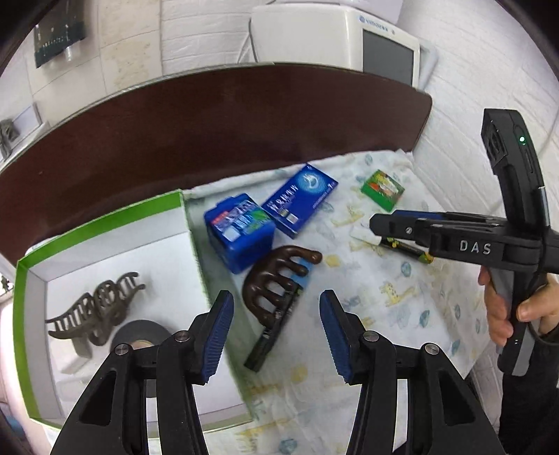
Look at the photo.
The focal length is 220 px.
(1) Straight-line distance, the green packet at (382, 189) to the spot at pixel (244, 397)? Roughly is fine.
Solution: 32cm.
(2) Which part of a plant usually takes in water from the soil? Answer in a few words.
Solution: Its roots
(3) From where this photo was taken, how far away is the flat blue carton at (300, 199)? Roughly is fine.
Solution: 27cm.
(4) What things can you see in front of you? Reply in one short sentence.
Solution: I can see a white box with a green rim, some blue packages, a small green item, dark stick-like objects, a patterned cloth and a hand holding a black device.
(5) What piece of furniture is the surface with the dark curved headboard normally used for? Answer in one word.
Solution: Sleeping
(6) Depth to the small dark stick at (405, 246), please. Roughly is fine.
Solution: 25cm.
(7) Checking: how far is the cloth at (401, 315) from my camera right now? Roughly is fine.
Solution: 22cm.
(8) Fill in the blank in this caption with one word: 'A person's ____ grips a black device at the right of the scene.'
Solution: Hand
